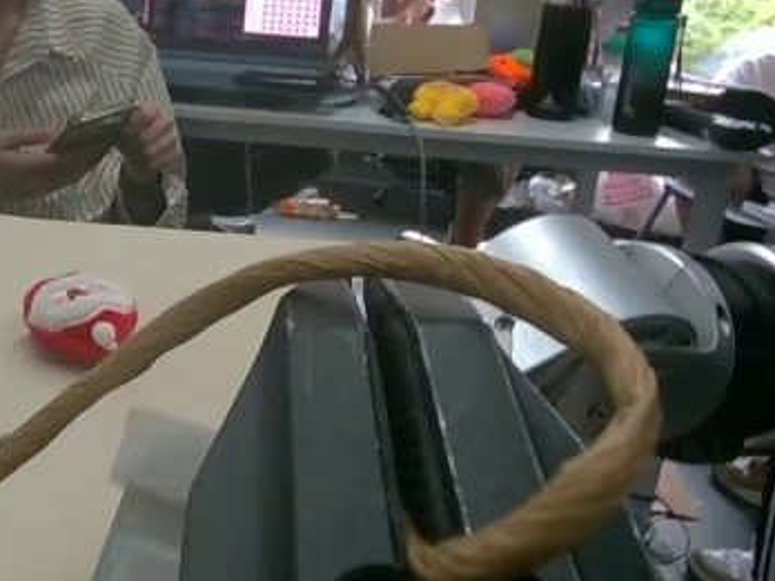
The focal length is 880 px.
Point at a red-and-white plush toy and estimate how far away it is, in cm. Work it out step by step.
Position in the image: (81, 314)
Endpoints: (25, 319), (136, 319)
Size in the image = 136 − 25 = 111 px
Real size ≈ 6.8 cm
Distance from the camera = focal length × real size ÷ size in the image = 880 × 6.8 ÷ 111 = 53.9 cm
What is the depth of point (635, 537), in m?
0.061
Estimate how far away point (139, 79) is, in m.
0.996
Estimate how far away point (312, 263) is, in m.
0.089
